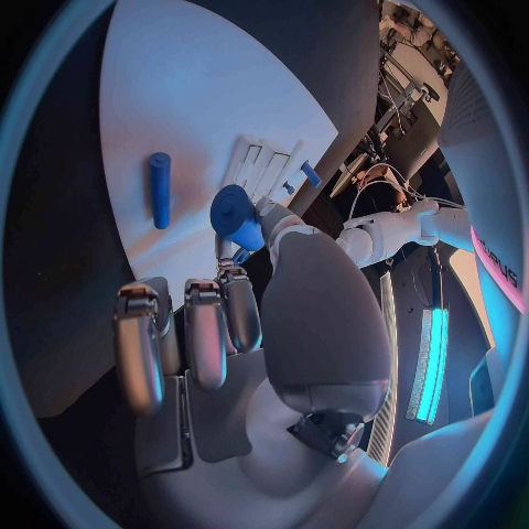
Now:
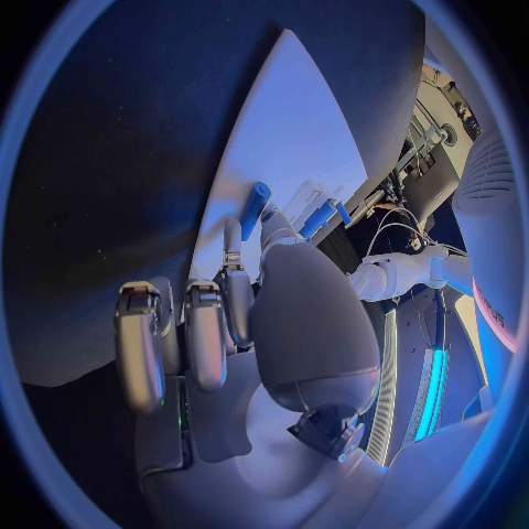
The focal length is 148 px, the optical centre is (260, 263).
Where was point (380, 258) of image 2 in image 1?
[363, 220]
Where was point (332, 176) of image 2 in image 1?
[280, 129]
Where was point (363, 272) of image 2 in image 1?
[344, 238]
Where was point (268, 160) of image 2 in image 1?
[161, 126]
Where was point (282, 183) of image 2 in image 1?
[200, 147]
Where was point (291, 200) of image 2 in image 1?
[226, 165]
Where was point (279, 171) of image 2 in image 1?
[185, 134]
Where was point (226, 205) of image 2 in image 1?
[133, 192]
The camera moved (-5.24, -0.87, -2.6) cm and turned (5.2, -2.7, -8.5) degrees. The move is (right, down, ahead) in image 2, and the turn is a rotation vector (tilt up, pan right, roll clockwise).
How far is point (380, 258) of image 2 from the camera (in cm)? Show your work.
In image 1: (363, 220)
Lens distortion: too large to triangulate
Depth ≈ 35.9 cm
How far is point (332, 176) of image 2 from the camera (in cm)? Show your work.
In image 1: (280, 129)
Lens distortion: too large to triangulate
Depth ≈ 17.9 cm
